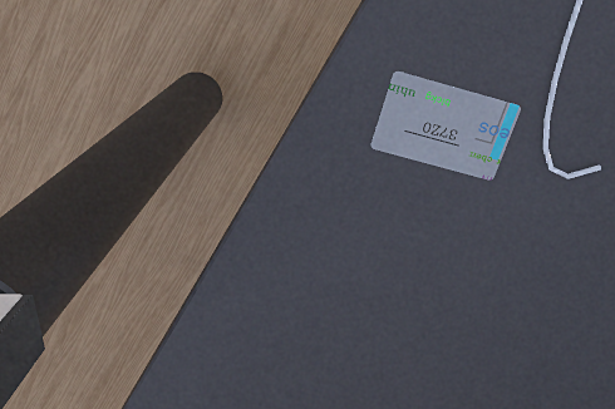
- fingertips to the card under 53 centimeters? Reply YES or NO.
- YES
- Specify the displacement of the fingertips to the spot at pixel [530, 8], resolved along the gripper's left-right, up-down and forward-back axes.
- right 11.2 centimeters, then up 1.7 centimeters, then forward 28.0 centimeters
- Camera-to-spot at pixel [274, 314] range?
- approximately 42.4 centimeters
- how far is the spot at pixel [288, 236] away from the gripper tips
- approximately 31.1 centimeters
- quick check: the spot at pixel [274, 314] left or right of the tool tip
- left
